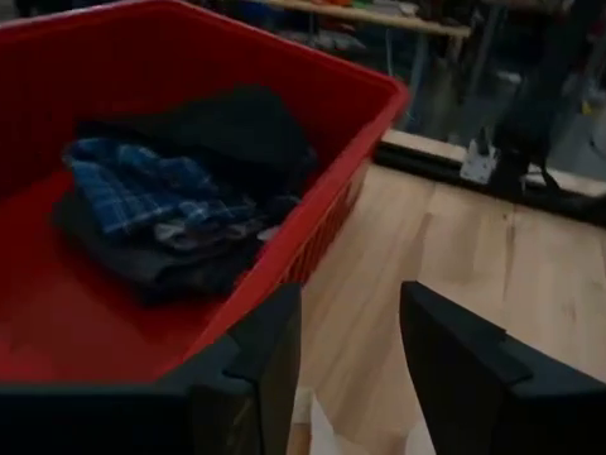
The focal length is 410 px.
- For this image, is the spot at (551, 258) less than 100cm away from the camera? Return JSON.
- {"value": true}
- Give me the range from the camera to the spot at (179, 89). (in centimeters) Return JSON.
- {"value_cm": 73.2}
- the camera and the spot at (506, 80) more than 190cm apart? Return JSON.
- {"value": true}
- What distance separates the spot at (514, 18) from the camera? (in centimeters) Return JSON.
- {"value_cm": 247.3}
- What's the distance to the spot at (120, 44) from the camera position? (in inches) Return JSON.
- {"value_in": 24.3}
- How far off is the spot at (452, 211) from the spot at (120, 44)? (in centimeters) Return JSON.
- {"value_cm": 59.1}
